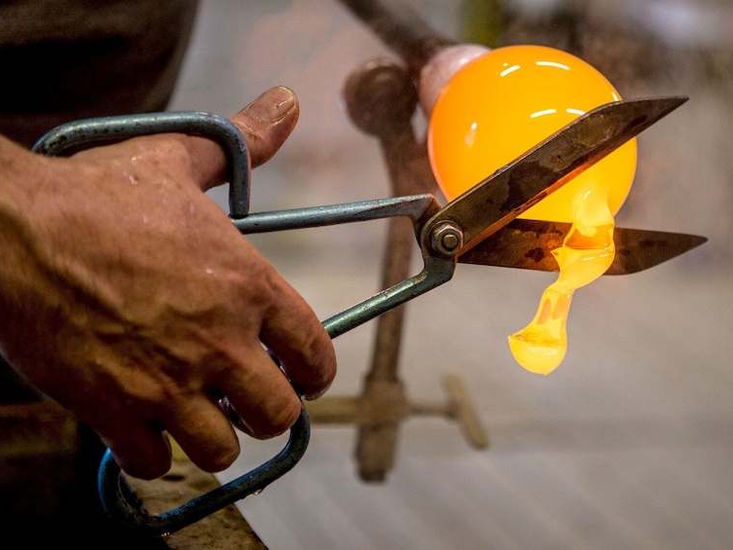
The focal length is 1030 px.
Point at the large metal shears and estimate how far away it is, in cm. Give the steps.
Pixel: (436, 238)
Edge pixels: (103, 459), (680, 102)
Size in pixels = sqrt((680 - 103)**2 + (459 - 102)**2) = 679 px
Physical size ~ 23.2 cm
Distance from the camera = focal length * physical size / size in pixels = 1030 * 23.2 / 679 = 35.2 cm
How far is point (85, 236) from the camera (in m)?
0.298
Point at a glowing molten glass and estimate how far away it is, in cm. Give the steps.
Pixel: (508, 131)
Edge pixels: (502, 49), (564, 354)
Size in pixels = sqrt((564 - 502)**2 + (354 - 49)**2) = 311 px
Physical size ~ 11.2 cm
Distance from the camera = focal length * physical size / size in pixels = 1030 * 11.2 / 311 = 37.1 cm
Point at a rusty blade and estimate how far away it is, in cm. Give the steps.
Pixel: (549, 165)
Edge pixels: (430, 226), (684, 97)
Size in pixels = sqrt((684 - 430)**2 + (226 - 97)**2) = 285 px
Physical size ~ 9.7 cm
Distance from the camera = focal length * physical size / size in pixels = 1030 * 9.7 / 285 = 35.1 cm
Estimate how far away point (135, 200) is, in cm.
30.1
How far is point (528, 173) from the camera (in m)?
0.351
